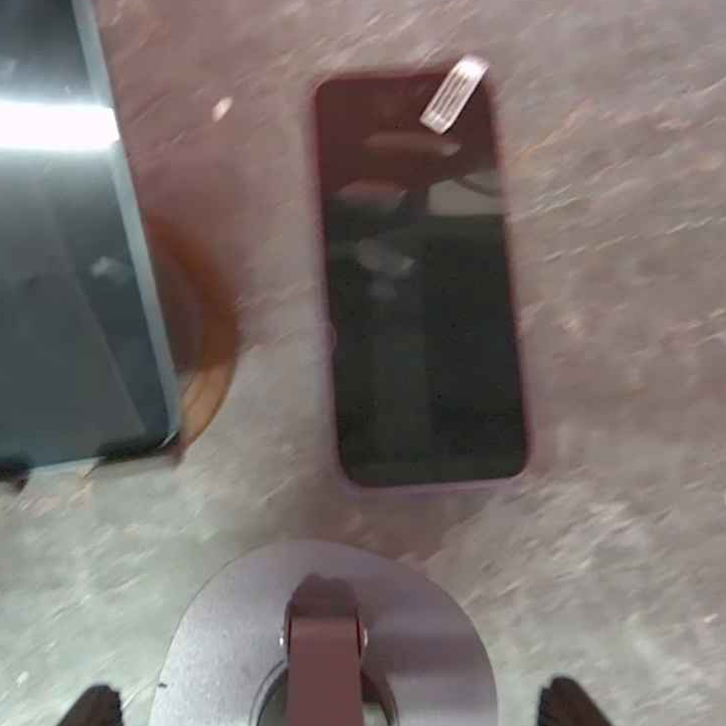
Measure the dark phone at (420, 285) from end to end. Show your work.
True span ≈ 14.4 cm
Edge pixels: (405, 73), (435, 483)
Apparent span = √((435 - 405)² + (483 - 73)²) = 411 px
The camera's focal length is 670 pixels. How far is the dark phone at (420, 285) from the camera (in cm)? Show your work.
Distance = focal length × true span / apparent span = 670 × 14.4 / 411 = 23.5 cm
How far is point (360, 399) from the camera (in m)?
0.236
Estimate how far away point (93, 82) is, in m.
0.149
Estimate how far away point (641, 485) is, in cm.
23.9
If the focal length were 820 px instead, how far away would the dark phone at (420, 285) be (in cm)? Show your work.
Distance = focal length × true span / apparent span = 820 × 14.4 / 411 = 28.7 cm
